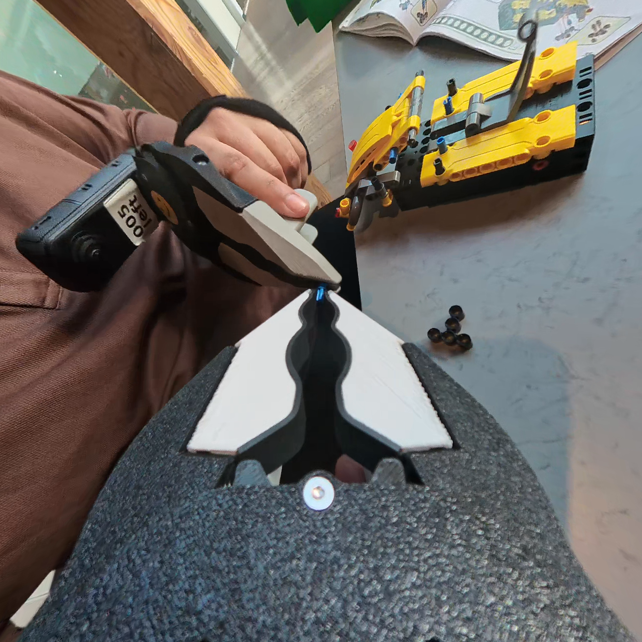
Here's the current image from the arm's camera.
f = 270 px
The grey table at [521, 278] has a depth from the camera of 15.0 cm.
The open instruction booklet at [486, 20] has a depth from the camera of 21.8 cm.
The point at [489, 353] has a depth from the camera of 14.6 cm.
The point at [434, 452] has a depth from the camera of 6.4 cm.
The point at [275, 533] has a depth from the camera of 4.6 cm.
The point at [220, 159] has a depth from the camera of 16.9 cm.
